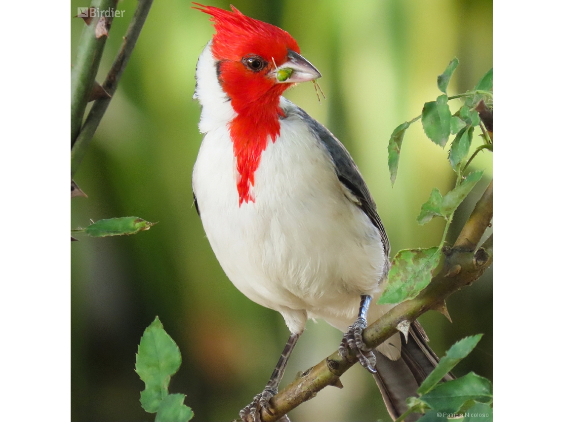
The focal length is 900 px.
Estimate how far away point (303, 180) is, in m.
0.31
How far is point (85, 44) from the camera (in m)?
0.34
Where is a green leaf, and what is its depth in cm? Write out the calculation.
Pixel: (156, 364)
Edge pixels: (152, 412), (157, 317)
Apparent span = sqrt((157 - 152)**2 + (412 - 317)**2) = 95 px
Physical span ~ 3.3 cm
Distance from the camera = focal length * physical span / apparent span = 900 * 3.3 / 95 = 31.3 cm
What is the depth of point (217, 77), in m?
0.33
